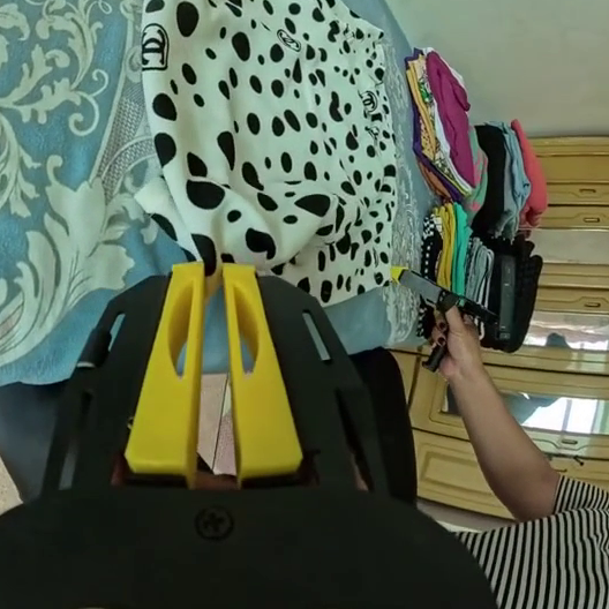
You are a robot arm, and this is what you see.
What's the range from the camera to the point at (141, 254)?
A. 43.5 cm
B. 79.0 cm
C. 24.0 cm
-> C
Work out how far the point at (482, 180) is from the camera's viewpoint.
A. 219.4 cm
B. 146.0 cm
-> B
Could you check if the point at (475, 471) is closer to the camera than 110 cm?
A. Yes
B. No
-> B
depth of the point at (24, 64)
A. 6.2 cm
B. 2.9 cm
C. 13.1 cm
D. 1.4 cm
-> C
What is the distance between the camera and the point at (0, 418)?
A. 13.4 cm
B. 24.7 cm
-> B
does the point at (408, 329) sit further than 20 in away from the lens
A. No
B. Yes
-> B
